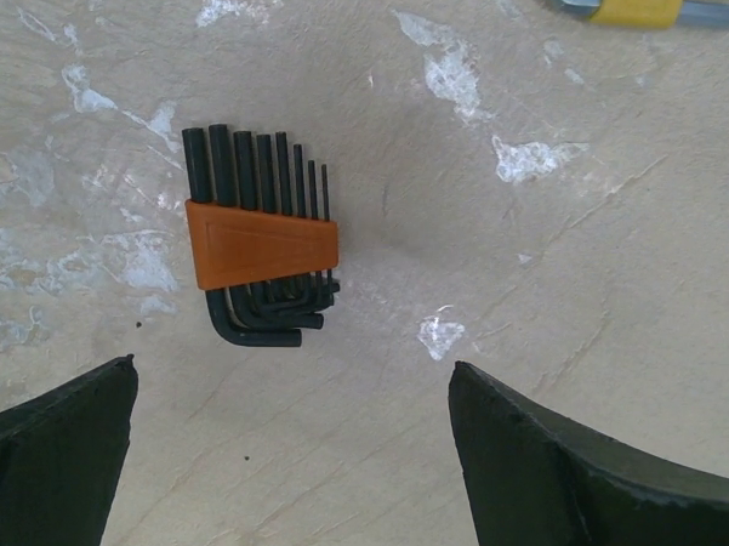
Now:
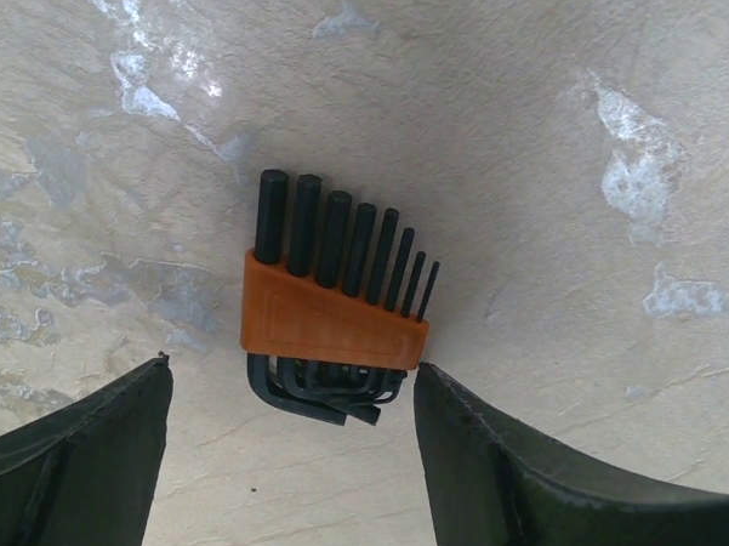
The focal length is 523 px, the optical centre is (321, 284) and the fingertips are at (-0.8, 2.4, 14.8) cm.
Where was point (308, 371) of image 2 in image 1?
[256, 296]
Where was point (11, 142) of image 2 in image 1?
out of view
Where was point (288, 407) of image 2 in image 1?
[250, 340]
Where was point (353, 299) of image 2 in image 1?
[273, 215]
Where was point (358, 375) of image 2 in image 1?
[296, 287]
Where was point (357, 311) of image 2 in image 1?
[278, 224]
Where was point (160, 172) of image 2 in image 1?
[111, 154]
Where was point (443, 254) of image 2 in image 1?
[335, 168]
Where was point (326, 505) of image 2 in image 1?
[315, 457]
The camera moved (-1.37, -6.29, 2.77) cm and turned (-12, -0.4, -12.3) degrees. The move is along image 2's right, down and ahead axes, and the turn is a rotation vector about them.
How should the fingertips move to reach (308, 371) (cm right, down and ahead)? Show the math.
Match in image 1: (256, 296)
Lens distortion: small
Corrected for the turn = (256, 296) rotated by (12, 0.4, 12.3) degrees = (269, 172)
Shift in y = 172 - 371 = -199 px
Pixels from centre = 172 - 284 = -112 px
Depth = (focal length * move down - pixels from centre * move ahead) / shift = (523 * (-6.29) - (-112) * 2.77) / (-199) = (-3289.67 - (-310.24)) / (-199) = -2979.43 / (-199) = 15.0 cm
Right of the camera = (x - centre x) * depth / focal length = (308 - 321) * 15.0 / 523 = -0.4 cm
Down from the camera = (y - centre y) * depth / focal length = (371 - 284) * 15.0 / 523 = 2.5 cm
From the fingertips = (right, down, depth) - fingertips = (-0.4, 2.5, 15.0) - (-0.8, 2.4, 14.8) = (0.4, 0.1, 0.2) cm
If I closed now, would that point be between the fingertips? yes
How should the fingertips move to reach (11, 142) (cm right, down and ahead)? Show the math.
Match in image 1: out of view, so can't triangulate
Depth by eye ~ 13.0 cm
Right of the camera = (x - centre x) * depth / focal length = (11 - 321) * 13.0 / 523 = -7.7 cm
Down from the camera = (y - centre y) * depth / focal length = (142 - 284) * 13.0 / 523 = -3.5 cm
From the fingertips = (right, down, depth) - fingertips = (-7.7, -3.5, 13.0) - (-0.8, 2.4, 14.8) = (-6.9, -5.9, -1.8) cm
If I closed now, would that point be between the fingertips? no
